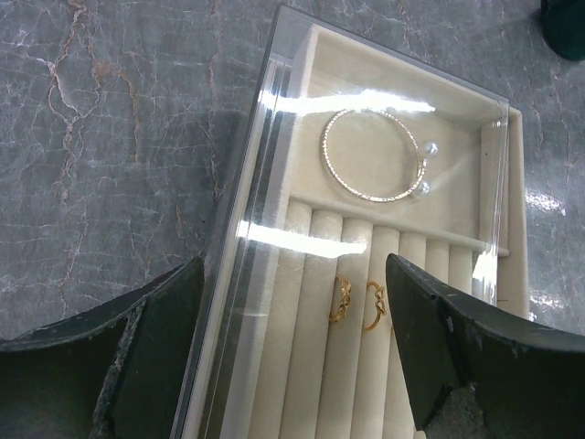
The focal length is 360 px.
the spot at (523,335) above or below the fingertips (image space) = below
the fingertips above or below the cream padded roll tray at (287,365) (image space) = above
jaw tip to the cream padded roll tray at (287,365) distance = 4.0 centimeters
